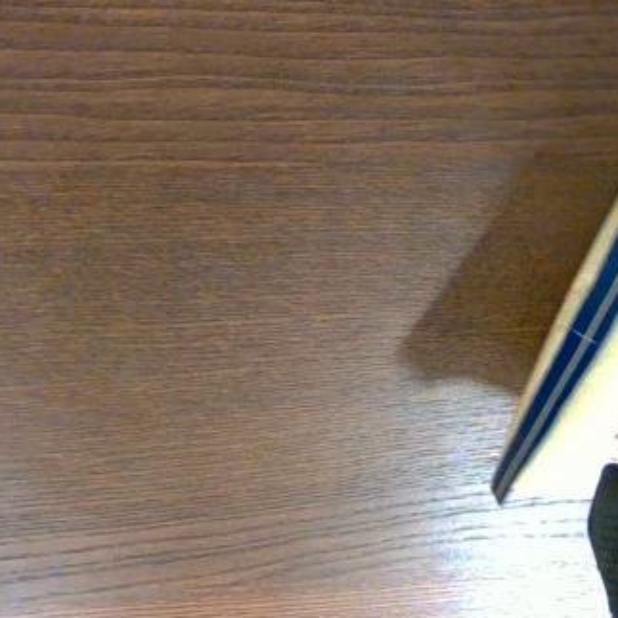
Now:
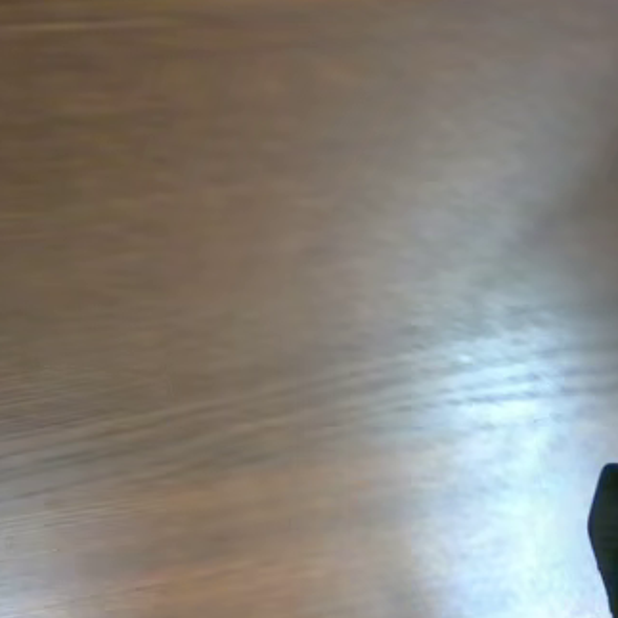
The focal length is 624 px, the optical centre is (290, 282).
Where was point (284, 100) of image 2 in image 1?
[396, 239]
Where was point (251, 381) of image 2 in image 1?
[332, 498]
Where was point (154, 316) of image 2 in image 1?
[247, 428]
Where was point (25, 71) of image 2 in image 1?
[164, 200]
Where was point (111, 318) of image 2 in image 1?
[208, 427]
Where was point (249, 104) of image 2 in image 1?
[363, 241]
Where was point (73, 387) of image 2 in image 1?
[161, 489]
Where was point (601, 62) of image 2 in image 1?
out of view
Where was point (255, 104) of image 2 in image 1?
[369, 241]
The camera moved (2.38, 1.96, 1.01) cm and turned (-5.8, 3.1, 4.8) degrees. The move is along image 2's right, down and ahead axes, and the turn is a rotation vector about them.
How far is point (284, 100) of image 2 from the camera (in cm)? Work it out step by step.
Match in image 1: (396, 239)
Lens distortion: small
With the camera's turn undone = (396, 239) rotated by (5.8, -3.1, -4.8) degrees = (356, 168)
Shift in x = 356 - 284 = 72 px
Pixels from centre = 356 - 290 = 66 px
Depth = (focal length * move right - pixels from centre * move ahead) / shift = (624 * 2.38 - 66 * 1.01) / 72 = (1485.12 - 66.66) / 72 = 1418.46 / 72 = 19.7 cm
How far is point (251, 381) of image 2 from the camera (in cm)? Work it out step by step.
Match in image 1: (332, 498)
Lens distortion: small
With the camera's turn undone = (332, 498) rotated by (5.8, -3.1, -4.8) degrees = (312, 426)
Shift in x = 312 - 251 = 61 px
Pixels from centre = 312 - 290 = 22 px
Depth = (focal length * move right - pixels from centre * move ahead) / shift = (624 * 2.38 - 22 * 1.01) / 61 = (1485.12 - 22.22) / 61 = 1462.9 / 61 = 24.0 cm
